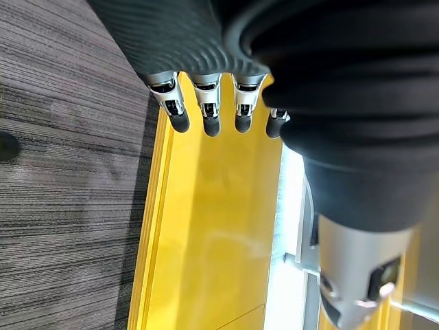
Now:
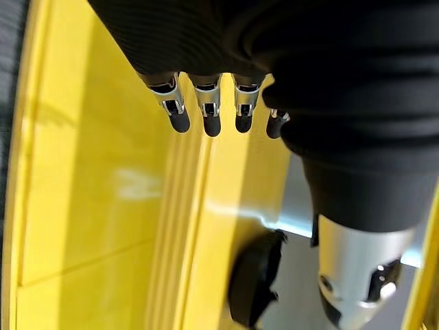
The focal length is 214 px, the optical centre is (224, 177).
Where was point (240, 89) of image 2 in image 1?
on the gripper
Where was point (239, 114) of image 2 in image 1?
on the gripper
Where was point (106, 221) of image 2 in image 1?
[209, 296]
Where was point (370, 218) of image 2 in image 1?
on the gripper
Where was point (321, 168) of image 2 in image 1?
on the gripper
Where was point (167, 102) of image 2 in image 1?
on the gripper
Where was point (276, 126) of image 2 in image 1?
on the gripper
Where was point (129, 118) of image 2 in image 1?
[229, 190]
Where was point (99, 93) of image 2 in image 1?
[206, 174]
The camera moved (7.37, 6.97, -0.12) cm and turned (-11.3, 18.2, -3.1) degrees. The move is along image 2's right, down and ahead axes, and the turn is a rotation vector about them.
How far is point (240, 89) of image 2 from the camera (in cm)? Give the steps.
Match in image 1: it moves with the camera, so can't triangulate
Depth ≈ 14.1 cm
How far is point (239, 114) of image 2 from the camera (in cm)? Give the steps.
Match in image 1: it moves with the camera, so can't triangulate
Depth ≈ 16.8 cm
